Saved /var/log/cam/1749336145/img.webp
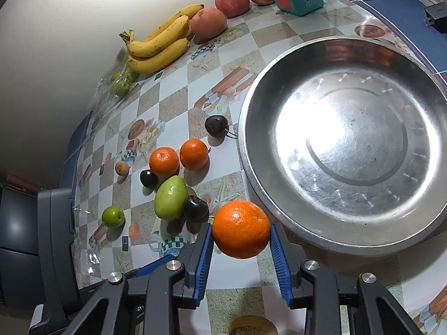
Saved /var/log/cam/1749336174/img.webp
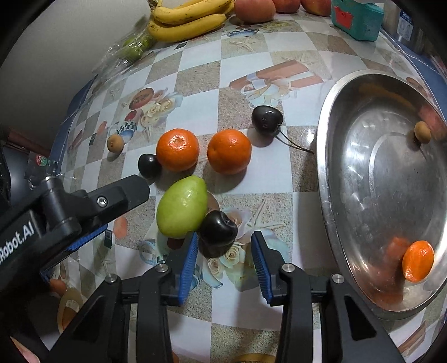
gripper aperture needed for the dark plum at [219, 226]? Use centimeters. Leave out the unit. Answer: 2.7
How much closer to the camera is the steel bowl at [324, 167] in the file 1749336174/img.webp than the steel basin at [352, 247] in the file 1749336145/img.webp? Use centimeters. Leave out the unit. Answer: 2.4
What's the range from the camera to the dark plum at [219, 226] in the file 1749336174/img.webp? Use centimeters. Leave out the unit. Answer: 12.1
